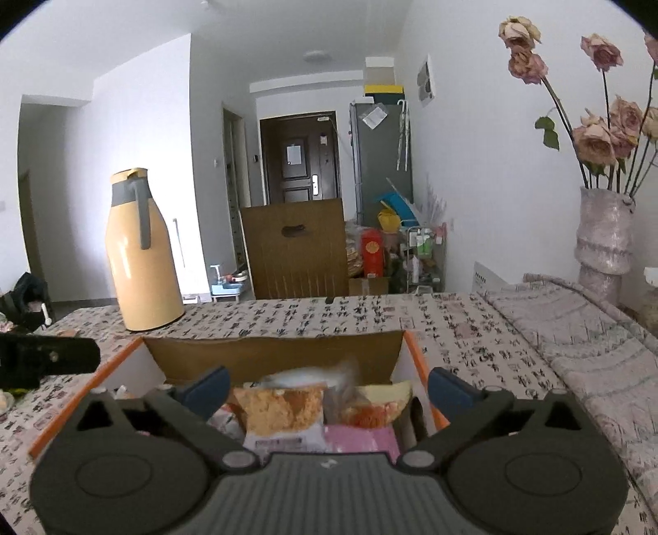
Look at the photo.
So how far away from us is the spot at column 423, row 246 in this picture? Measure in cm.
180.4
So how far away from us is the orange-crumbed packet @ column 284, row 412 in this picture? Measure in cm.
17.0
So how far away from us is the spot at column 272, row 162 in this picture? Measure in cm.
443.8
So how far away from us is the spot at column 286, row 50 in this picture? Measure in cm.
274.9
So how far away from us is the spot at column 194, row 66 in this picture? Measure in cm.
210.4
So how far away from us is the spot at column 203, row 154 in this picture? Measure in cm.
259.9
